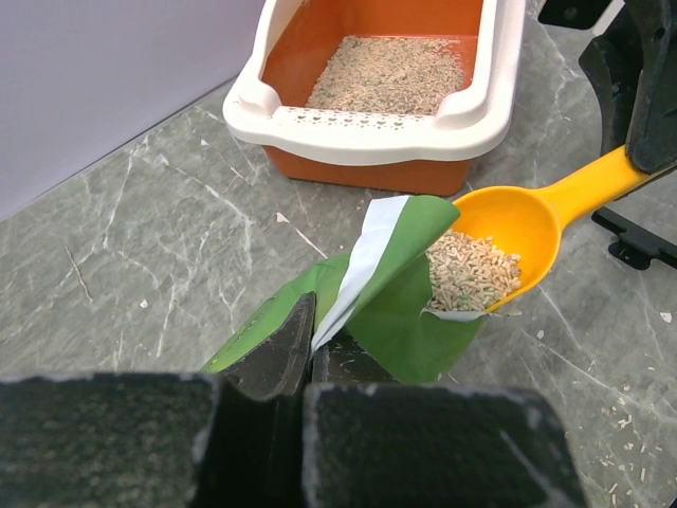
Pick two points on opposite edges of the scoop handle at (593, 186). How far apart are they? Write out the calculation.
True size ≈ 2.2 cm
Opposite edges: (583, 168), (604, 204)
Size in pixels = √((604 − 583)² + (204 − 168)²) = 42 px
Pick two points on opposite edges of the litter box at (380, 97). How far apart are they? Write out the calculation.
True size ≈ 28.2 cm
Opposite edges: (226, 97), (513, 97)
Size in pixels = 513 − 226 = 287 px
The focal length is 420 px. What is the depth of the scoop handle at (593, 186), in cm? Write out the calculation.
Depth = focal length × true size / size in pixels = 420 × 2.2 / 42 = 22.0 cm
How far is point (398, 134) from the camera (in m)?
0.369
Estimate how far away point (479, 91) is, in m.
0.358
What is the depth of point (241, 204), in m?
0.506
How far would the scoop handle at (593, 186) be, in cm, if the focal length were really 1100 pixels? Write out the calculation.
Depth = focal length × true size / size in pixels = 1100 × 2.2 / 42 = 57.6 cm
